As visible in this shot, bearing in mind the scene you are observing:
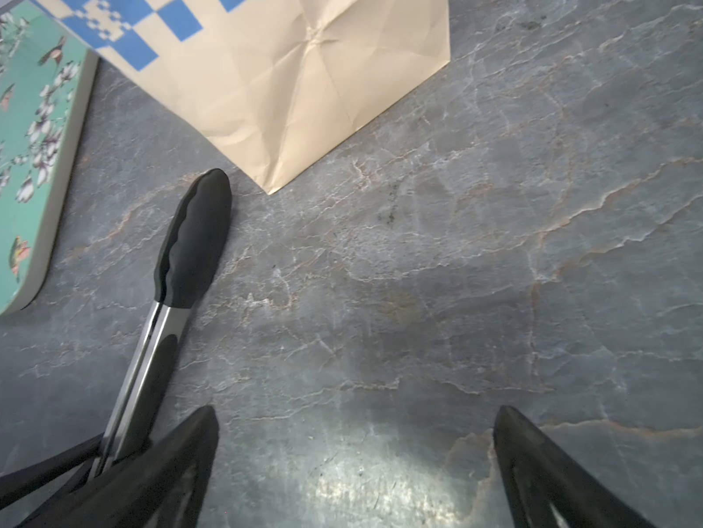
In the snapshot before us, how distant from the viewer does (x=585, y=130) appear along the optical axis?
0.155 m

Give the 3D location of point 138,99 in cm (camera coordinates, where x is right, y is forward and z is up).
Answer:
(-22.3, 30.7, 16.1)

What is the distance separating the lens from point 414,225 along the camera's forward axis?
0.579 feet

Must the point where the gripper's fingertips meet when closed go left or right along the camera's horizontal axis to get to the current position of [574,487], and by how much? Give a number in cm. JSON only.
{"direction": "right", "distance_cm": 4.8}

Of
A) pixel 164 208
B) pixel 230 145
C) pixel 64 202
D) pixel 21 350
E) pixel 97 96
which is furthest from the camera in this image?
pixel 97 96

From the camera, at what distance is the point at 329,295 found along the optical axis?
0.186 metres

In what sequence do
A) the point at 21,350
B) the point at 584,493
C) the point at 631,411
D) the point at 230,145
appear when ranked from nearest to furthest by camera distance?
1. the point at 584,493
2. the point at 631,411
3. the point at 230,145
4. the point at 21,350

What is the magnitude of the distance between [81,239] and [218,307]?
186 mm

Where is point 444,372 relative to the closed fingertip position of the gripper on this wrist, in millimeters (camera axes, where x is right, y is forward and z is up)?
(48, 59, -5)

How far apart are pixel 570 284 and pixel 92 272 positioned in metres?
0.363

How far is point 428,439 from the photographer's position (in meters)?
0.151

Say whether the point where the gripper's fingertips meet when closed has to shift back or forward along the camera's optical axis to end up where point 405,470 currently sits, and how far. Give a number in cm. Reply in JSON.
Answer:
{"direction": "forward", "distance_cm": 5.6}

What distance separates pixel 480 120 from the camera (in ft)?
0.578

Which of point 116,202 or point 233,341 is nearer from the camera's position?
point 233,341

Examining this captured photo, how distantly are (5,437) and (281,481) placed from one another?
271 millimetres

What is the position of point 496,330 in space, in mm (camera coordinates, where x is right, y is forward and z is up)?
(74, 151, -31)

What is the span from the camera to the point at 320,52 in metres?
0.142

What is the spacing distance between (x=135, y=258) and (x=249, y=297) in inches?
4.96

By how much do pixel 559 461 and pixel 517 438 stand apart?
13mm

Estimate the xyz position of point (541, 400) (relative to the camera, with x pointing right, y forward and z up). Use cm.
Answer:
(8.9, 13.9, -5.9)

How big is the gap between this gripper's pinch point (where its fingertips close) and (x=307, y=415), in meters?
0.090

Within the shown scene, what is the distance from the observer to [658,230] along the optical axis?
13.6cm

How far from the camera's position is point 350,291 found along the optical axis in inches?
7.16

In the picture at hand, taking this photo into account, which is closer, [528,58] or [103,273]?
[528,58]

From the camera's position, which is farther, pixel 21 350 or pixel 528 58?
pixel 21 350

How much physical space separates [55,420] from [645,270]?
40.5 centimetres

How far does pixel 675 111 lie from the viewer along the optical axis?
0.470 feet
